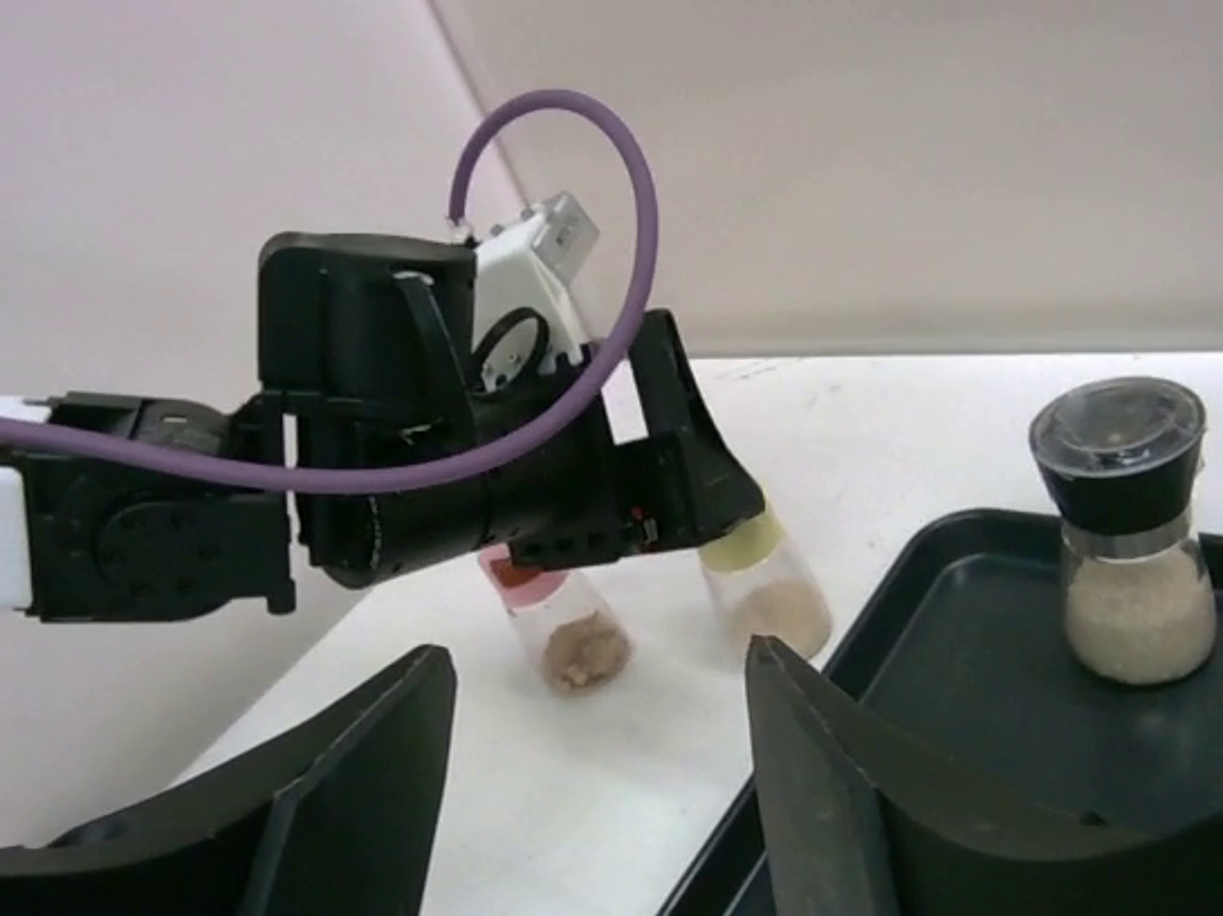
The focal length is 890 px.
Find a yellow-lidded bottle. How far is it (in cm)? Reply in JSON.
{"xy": [770, 582], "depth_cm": 47.4}
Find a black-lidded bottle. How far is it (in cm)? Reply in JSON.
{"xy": [1129, 551], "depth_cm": 36.1}
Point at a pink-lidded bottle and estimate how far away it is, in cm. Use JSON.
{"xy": [568, 640], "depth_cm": 54.5}
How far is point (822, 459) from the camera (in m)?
0.65
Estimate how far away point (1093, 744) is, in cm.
39.3
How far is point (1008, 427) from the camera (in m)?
0.58
